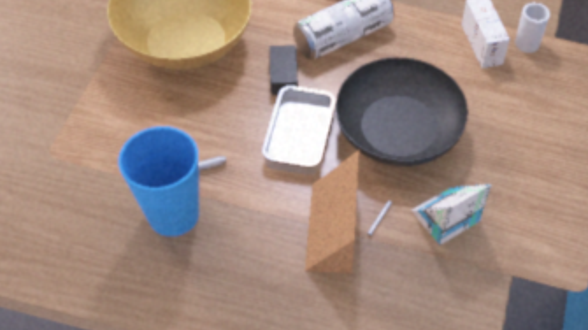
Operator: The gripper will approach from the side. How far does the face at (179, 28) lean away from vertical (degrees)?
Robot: 90
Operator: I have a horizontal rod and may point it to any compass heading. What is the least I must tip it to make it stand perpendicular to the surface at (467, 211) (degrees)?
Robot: 0
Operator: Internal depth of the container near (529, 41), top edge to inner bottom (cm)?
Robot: 5.4
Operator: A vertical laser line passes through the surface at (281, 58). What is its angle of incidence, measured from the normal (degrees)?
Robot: 0
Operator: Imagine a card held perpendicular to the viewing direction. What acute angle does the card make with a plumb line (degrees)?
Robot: 55
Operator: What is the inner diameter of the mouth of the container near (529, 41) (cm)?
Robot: 3.0
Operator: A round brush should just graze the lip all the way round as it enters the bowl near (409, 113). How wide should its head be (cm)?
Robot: 16.1
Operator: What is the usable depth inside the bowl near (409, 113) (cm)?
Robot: 3.8
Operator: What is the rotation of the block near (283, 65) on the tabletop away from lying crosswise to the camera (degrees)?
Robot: 88
